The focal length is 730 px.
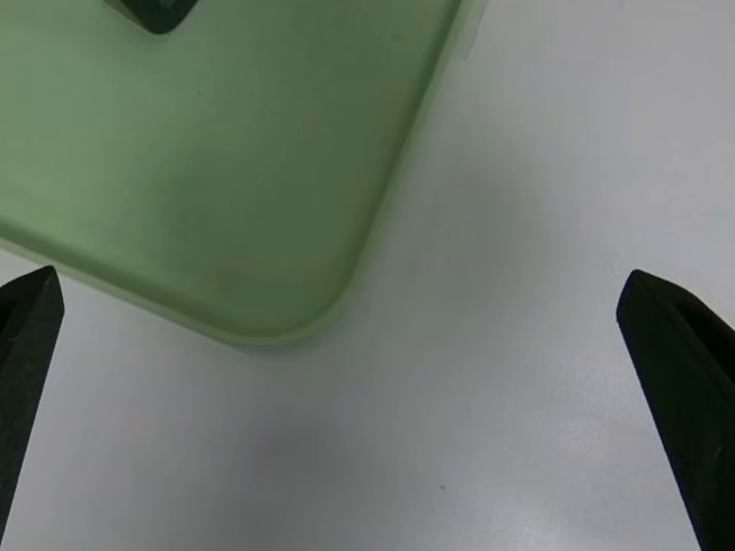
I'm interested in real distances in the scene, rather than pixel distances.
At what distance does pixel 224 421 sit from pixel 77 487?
0.058 metres

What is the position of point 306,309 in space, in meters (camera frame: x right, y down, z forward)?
(-0.021, 0.011, 0.236)

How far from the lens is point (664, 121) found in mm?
235

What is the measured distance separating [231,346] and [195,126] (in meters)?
0.074

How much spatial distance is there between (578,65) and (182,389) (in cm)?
16.2

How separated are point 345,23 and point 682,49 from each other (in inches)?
4.00

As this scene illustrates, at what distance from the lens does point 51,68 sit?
0.247m

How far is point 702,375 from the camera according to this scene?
0.100 metres

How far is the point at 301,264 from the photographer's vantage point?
0.779 feet

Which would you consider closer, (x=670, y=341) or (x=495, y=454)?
(x=670, y=341)

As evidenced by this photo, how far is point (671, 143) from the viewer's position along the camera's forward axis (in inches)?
9.21

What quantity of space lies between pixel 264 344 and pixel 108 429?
0.063 m

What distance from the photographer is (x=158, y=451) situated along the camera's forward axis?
0.237 metres

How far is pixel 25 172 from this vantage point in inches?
9.67

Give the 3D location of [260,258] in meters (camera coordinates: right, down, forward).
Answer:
(-0.035, -0.005, 0.238)

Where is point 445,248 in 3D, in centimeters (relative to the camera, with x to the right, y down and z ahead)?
(2.4, -0.8, 23.6)

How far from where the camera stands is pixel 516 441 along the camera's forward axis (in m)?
0.230

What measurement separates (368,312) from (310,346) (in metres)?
0.022

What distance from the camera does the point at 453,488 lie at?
230 mm
